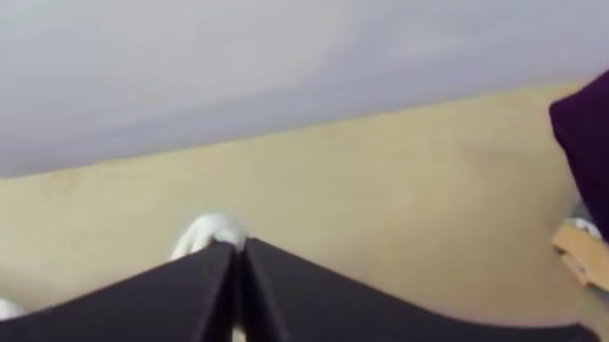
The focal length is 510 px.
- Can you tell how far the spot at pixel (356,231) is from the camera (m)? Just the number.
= 0.253
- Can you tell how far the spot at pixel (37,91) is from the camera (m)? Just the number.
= 0.430
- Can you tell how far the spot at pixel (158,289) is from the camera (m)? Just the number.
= 0.070
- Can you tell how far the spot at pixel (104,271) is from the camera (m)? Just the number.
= 0.299
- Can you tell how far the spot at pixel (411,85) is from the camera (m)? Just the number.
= 0.389
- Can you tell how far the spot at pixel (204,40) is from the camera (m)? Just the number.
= 0.369
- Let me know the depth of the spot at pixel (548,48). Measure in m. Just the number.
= 0.346
